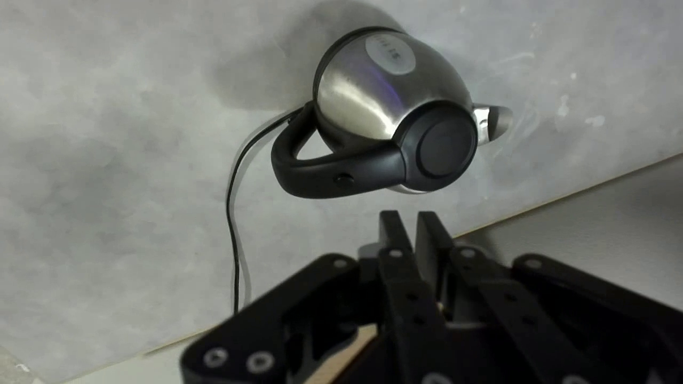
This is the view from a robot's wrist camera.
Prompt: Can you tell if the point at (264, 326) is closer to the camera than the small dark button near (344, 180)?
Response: Yes.

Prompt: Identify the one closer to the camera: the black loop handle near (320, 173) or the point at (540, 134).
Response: black loop handle near (320, 173)

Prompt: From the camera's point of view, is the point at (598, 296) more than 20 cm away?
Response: No.

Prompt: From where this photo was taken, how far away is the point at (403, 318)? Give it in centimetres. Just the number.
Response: 8.9

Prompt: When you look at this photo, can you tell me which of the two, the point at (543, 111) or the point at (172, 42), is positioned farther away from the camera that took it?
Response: point at (543, 111)

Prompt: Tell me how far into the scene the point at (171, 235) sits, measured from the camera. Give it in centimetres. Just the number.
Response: 59.9

